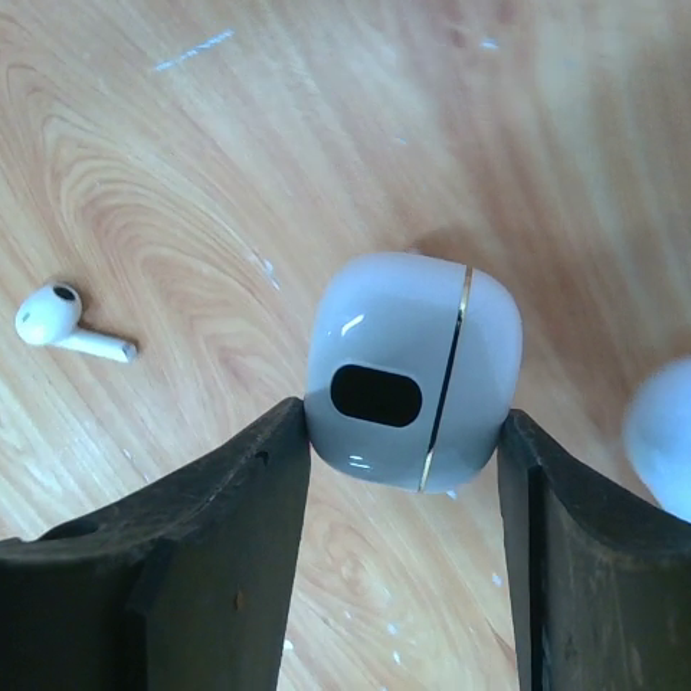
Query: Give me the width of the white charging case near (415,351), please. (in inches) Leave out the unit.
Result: 1.6
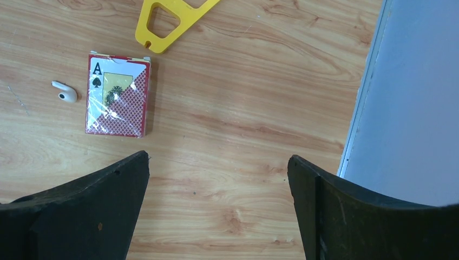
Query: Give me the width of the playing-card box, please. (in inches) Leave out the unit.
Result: 2.5
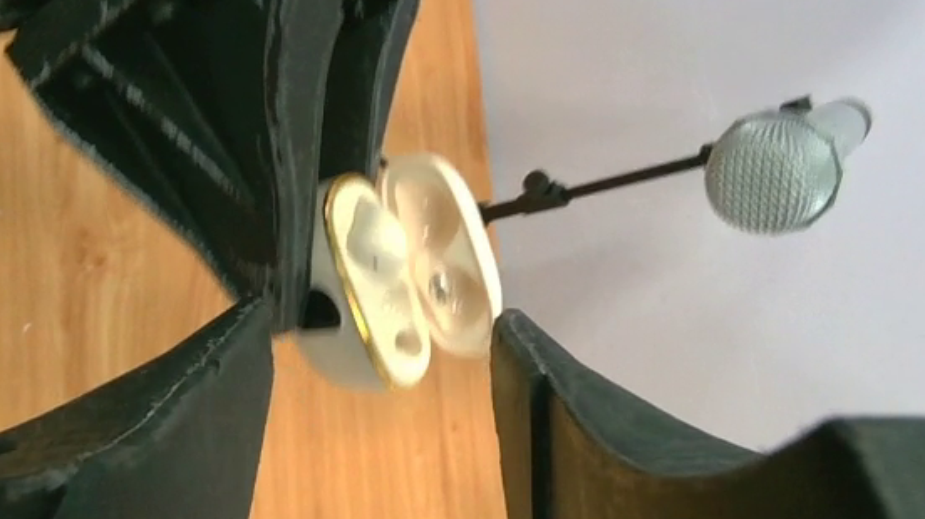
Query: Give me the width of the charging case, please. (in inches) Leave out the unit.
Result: 1.8
